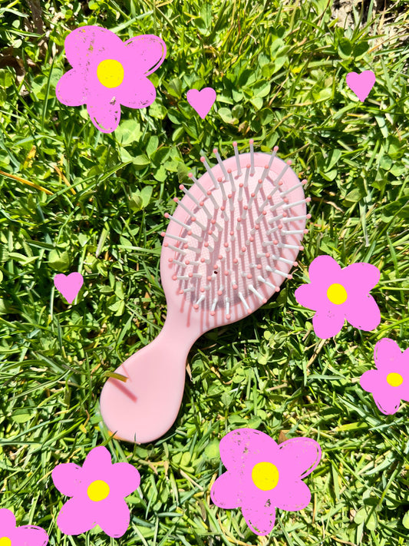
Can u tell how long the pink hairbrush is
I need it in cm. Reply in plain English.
Taking its longest dimension, the pink hairbrush measures about 14.2 centimeters.
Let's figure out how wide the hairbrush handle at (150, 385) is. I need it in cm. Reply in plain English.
The true width of the hairbrush handle at (150, 385) is 3.2 centimeters.
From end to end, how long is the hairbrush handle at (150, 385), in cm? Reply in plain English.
Lengthwise, the hairbrush handle at (150, 385) comes in at around 6.0 centimeters.
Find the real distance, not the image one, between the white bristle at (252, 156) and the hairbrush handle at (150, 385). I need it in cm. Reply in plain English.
The straight-line distance between the white bristle at (252, 156) and the hairbrush handle at (150, 385) is 11.0 centimeters.
